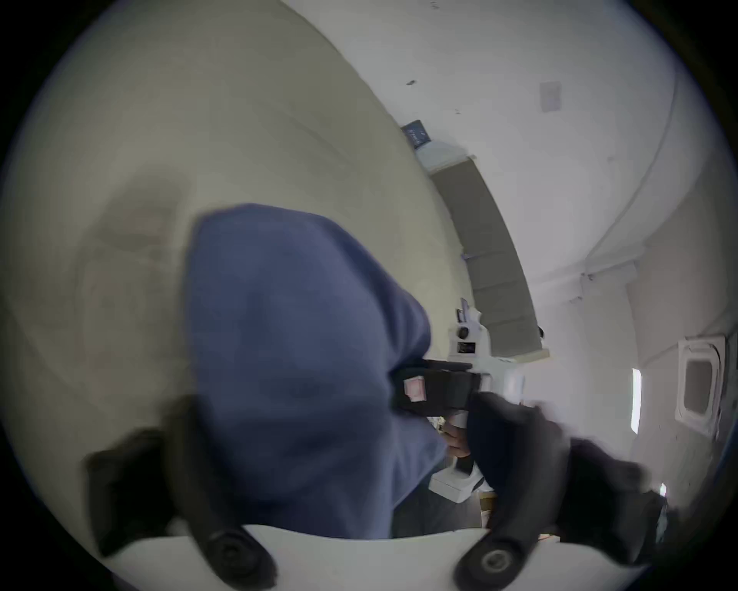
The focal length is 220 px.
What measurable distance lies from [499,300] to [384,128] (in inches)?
32.48

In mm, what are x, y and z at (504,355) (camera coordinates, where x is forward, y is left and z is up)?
(823, -599, -263)

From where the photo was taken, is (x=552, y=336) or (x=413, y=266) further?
(x=552, y=336)

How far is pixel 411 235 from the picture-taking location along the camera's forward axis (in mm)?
366

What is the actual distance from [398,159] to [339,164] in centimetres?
37.8

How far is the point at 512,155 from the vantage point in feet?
3.494

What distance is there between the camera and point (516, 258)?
2.840 ft

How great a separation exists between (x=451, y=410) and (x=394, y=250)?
0.649 feet

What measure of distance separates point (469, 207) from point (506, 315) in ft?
1.923

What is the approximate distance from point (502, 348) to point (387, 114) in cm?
115.7

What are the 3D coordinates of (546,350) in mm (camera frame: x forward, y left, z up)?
(727, -771, -237)

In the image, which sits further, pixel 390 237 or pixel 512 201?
pixel 512 201

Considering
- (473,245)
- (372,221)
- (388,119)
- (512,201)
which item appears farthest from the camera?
(512,201)

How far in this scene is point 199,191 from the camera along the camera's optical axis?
7.4cm

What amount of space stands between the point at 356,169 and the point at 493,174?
1554mm

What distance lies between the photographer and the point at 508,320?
2.749 feet

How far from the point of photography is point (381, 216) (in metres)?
0.267

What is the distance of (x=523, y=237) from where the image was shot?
204.3 centimetres

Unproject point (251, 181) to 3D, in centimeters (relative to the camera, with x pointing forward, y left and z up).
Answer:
(10.3, 6.9, 6.6)

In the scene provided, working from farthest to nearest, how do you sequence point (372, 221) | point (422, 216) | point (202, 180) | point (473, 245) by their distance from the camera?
point (473, 245) > point (422, 216) > point (372, 221) > point (202, 180)

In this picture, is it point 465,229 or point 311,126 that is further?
point 465,229

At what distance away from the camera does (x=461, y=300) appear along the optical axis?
29.19 inches

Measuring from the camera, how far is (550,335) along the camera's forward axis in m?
4.042
